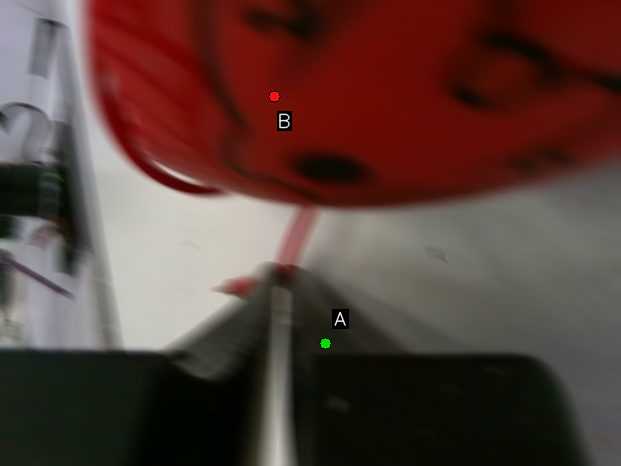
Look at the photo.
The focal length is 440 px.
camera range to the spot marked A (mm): 83
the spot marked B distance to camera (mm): 65
